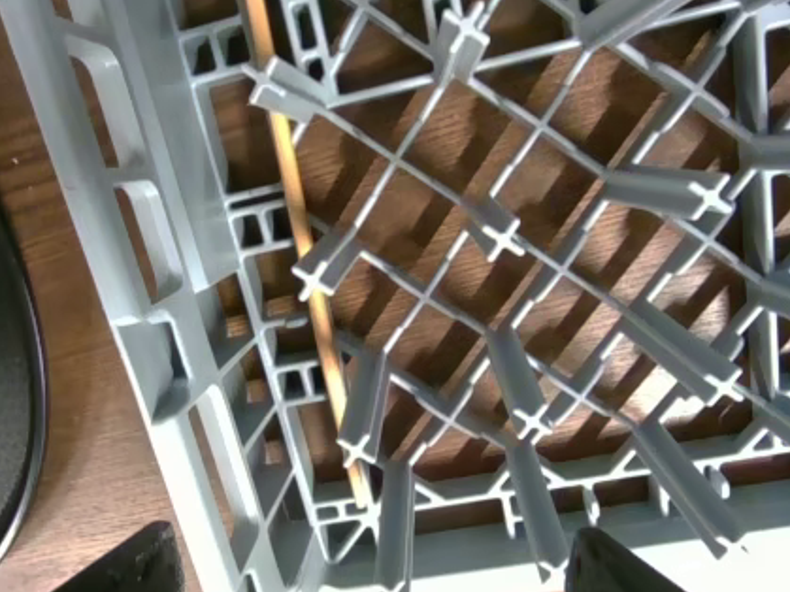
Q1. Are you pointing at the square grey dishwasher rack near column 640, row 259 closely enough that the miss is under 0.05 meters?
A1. Nope.

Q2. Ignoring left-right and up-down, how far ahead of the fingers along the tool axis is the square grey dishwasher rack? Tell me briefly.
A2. Looks like 0.170 meters.

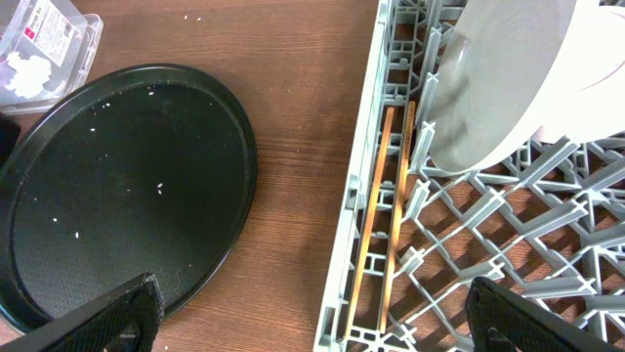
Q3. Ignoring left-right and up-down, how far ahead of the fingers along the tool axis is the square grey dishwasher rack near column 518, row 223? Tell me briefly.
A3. Looks like 0.181 meters.

